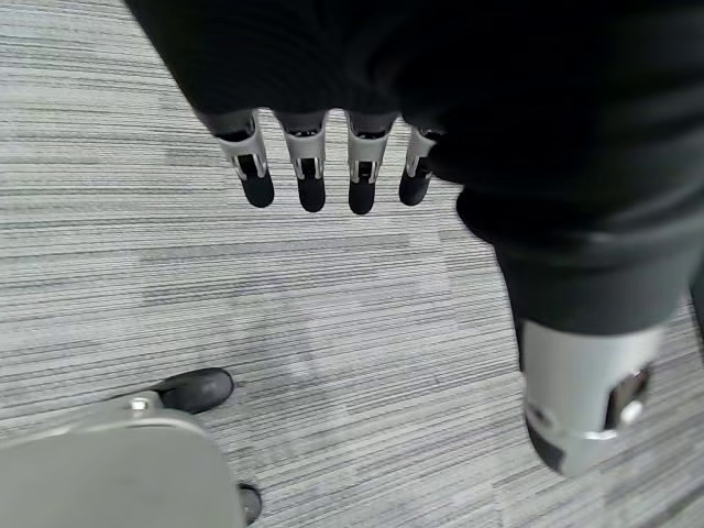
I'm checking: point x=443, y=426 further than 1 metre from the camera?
No.
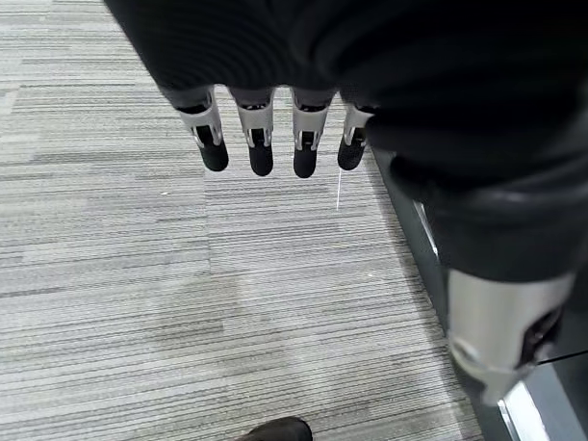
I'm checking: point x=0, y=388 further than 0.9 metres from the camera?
No.
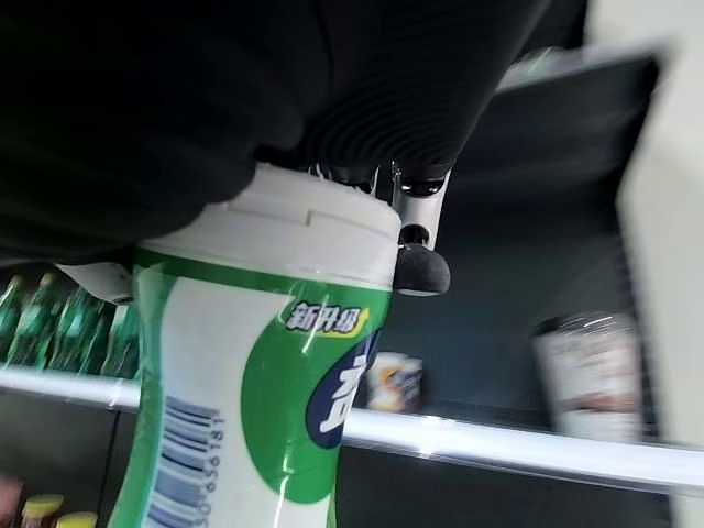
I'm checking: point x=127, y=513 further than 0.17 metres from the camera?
No.
